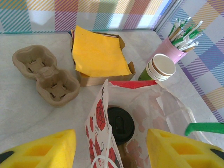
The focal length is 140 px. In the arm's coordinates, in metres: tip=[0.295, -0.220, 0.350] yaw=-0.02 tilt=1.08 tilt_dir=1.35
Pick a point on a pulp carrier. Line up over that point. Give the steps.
Pulp carrier: pixel (45, 75)
Where the gripper would land: (67, 166)
Error right in the picture ~ -0.100 m
Error up in the picture ~ 0.219 m
Picture right, in the arm's axes = (cos(yaw), sin(yaw)) = (cos(-0.02), sin(-0.02)) = (1.000, -0.020)
Picture up, in the arm's axes = (-sin(yaw), cos(yaw)) = (0.020, 1.000)
Move = error right * picture right + error up * picture up = -0.100 * (1.000, -0.020) + 0.219 * (0.020, 1.000) = (-0.096, 0.221) m
Target = tip + move = (0.295, -0.220) + (-0.096, 0.221) = (0.199, 0.001) m
Length of the move = sqrt((-0.096)**2 + 0.221**2) = 0.241 m
Lined up before the move (within 0.02 m)? 0.241 >= 0.02, so no
